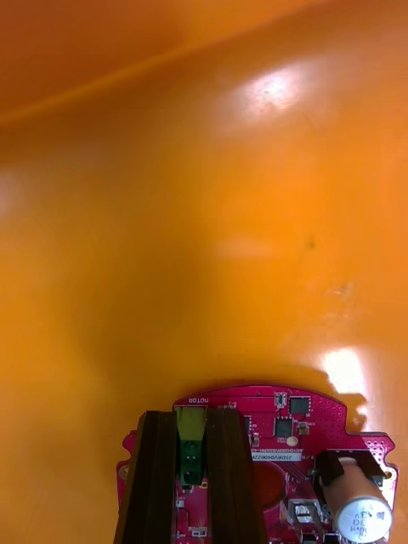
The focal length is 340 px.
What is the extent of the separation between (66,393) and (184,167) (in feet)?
0.277

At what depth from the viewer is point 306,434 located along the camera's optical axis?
0.359ft

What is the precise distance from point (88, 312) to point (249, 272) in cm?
5.1

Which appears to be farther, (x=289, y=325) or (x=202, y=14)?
(x=289, y=325)

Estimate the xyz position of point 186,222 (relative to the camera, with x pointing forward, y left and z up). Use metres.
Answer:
(0.094, 0.003, 0.012)

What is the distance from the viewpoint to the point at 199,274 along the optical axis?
9.9cm

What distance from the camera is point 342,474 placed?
101 mm

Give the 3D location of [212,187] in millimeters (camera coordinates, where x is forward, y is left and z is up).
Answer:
(91, -4, 21)

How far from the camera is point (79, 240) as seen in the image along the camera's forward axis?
9.7cm

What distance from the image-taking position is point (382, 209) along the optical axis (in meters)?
0.092

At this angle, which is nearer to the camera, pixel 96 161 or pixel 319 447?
pixel 96 161

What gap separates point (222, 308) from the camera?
10.2 centimetres

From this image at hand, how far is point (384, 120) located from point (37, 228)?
98 millimetres

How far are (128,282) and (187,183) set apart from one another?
3.4cm

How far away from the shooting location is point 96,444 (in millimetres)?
120

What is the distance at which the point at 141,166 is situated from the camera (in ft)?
0.295

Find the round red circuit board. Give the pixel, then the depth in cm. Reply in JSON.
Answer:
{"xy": [294, 410], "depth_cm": 10.8}
